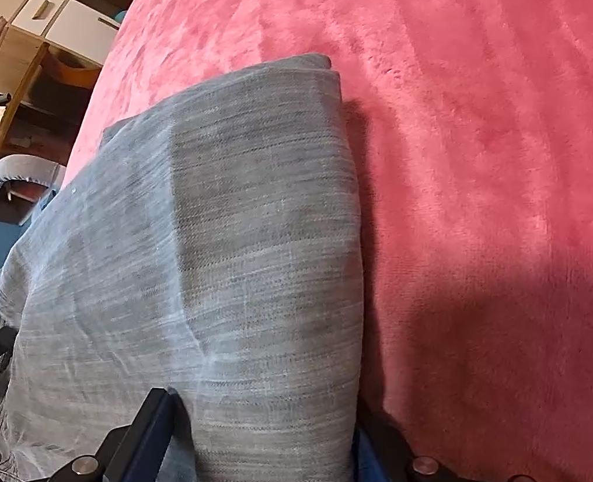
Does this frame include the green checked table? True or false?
false
